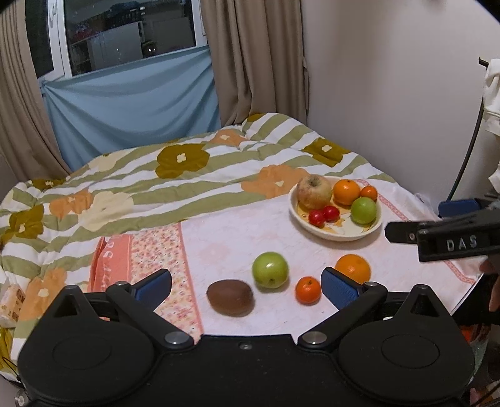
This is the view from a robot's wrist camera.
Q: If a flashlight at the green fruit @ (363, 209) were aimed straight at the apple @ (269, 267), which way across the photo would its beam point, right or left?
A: left
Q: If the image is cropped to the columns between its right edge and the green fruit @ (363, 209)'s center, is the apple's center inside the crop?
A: no
